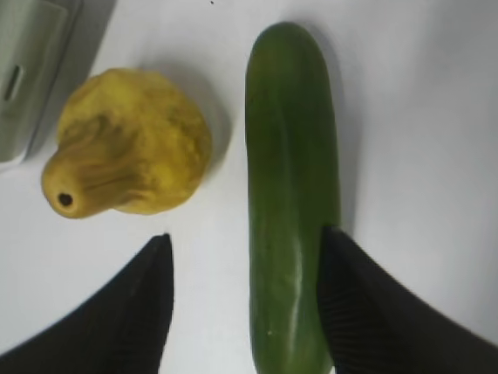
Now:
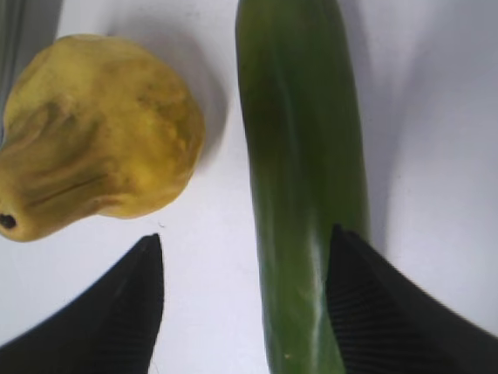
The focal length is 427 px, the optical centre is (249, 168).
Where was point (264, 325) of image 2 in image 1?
[251, 310]
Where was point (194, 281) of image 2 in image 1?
[190, 280]
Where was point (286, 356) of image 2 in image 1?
[269, 332]
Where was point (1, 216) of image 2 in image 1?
[61, 195]
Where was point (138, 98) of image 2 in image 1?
[168, 118]
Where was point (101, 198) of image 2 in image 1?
[133, 192]
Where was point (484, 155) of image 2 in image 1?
[428, 181]
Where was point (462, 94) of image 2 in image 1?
[413, 134]
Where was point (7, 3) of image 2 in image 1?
[61, 38]
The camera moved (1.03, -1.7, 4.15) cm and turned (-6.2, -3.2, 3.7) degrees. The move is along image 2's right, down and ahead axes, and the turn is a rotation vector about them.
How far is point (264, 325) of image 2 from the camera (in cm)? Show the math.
Same point in image 1: (251, 310)
Lens distortion: small
With the camera's turn undone = (251, 310) rotated by (6.2, 3.2, -3.7) degrees = (282, 259)
Shift in y = 259 − 325 = -66 px
Pixels from centre = 259 − 168 = 91 px
Depth = (focal length × move down − pixels from centre × move ahead) / shift = (427 × (-1.7) − 91 × 4.15) / (-66) = (-725.9 − 377.65) / (-66) = -1103.55 / (-66) = 16.7 cm
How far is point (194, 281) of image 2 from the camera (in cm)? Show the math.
Same point in image 1: (190, 280)
Lens distortion: small
With the camera's turn undone = (190, 280) rotated by (6.2, 3.2, -3.7) degrees = (221, 234)
Shift in y = 234 − 281 = -47 px
Pixels from centre = 234 − 168 = 66 px
Depth = (focal length × move down − pixels from centre × move ahead) / shift = (427 × (-1.7) − 66 × 4.15) / (-47) = (-725.9 − 273.9) / (-47) = -999.8 / (-47) = 21.3 cm
